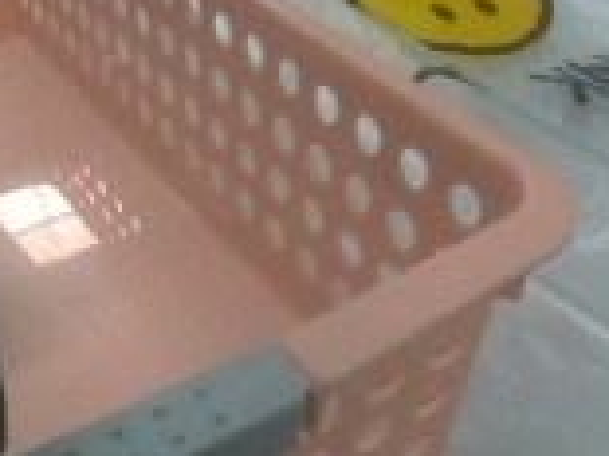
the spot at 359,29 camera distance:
13 inches
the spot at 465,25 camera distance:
14 inches
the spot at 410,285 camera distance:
5 inches
